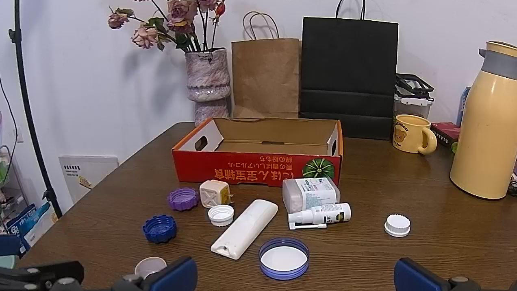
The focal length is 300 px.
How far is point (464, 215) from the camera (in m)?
0.491
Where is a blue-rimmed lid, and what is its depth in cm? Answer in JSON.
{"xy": [283, 257], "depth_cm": 40.1}
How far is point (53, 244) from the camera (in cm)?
39.8
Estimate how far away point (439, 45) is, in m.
0.767
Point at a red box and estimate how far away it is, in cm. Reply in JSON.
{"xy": [274, 157], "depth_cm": 54.1}
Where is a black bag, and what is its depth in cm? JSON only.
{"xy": [348, 56], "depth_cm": 73.1}
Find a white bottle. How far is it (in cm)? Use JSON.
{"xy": [339, 213], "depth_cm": 46.3}
